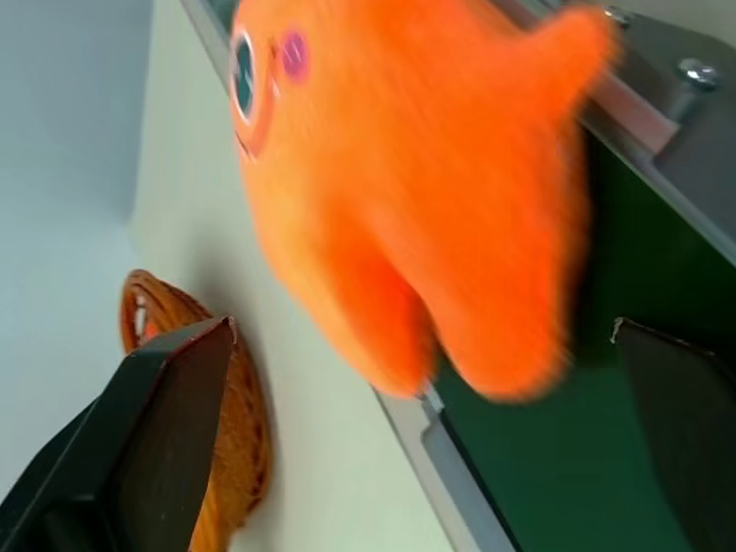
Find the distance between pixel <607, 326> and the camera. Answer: The estimated depth of pixel <607, 326> from the camera is 0.101 m.
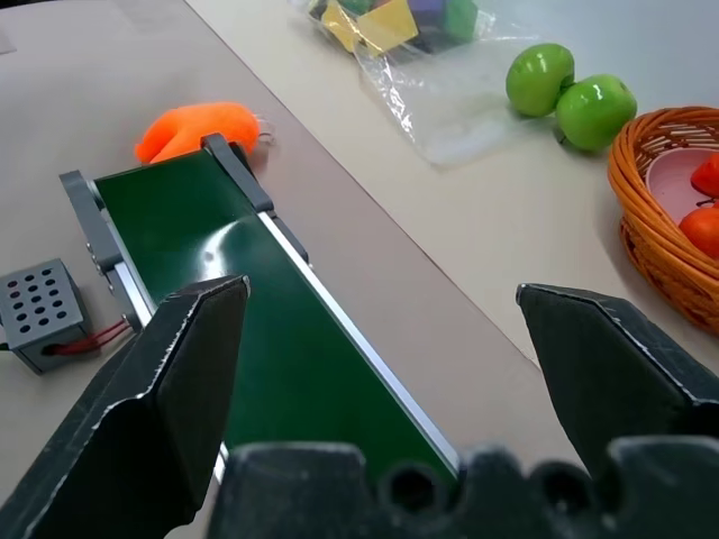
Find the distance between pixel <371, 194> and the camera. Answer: The estimated depth of pixel <371, 194> from the camera is 0.405 m.
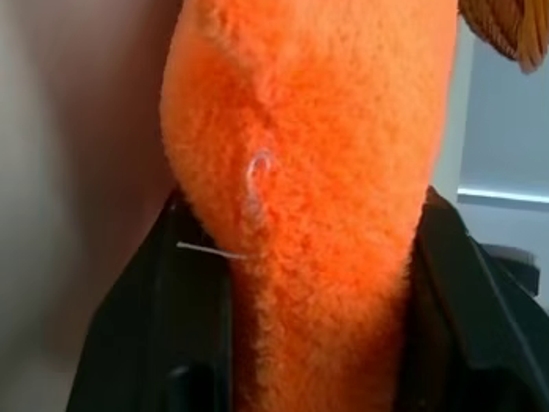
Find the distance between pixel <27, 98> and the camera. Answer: The estimated depth of pixel <27, 98> from the camera is 0.074 m.
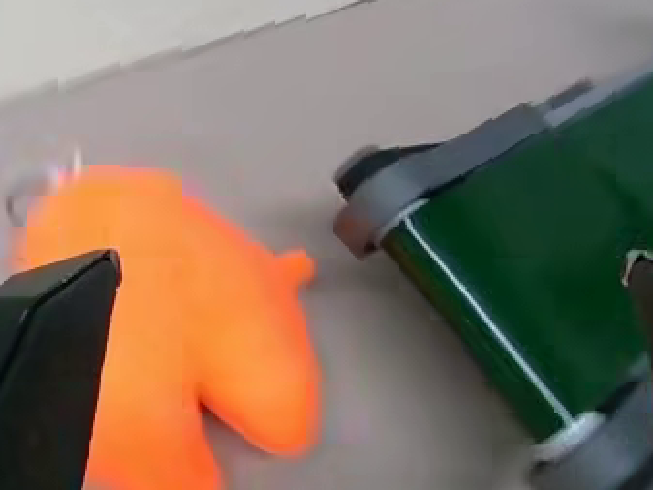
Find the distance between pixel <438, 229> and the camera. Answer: The estimated depth of pixel <438, 229> from the camera is 0.231 m.
